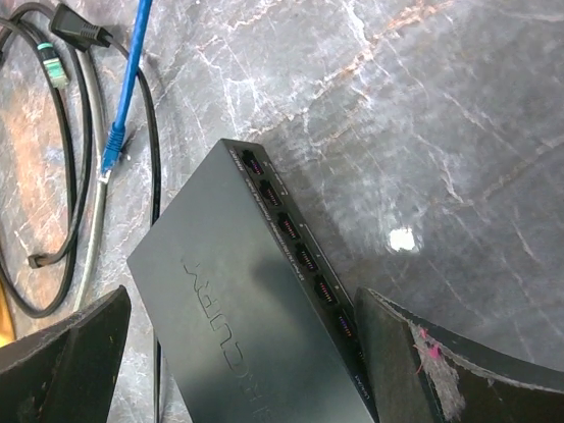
> Suppose the picture were reflected as in a mirror. Where would the plug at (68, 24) sit relative to the gripper, right or left? Answer in JSON.
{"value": "right"}
> In standard image coordinates, is the x value of the plug less than half the image width? Answer in JSON.
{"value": "yes"}
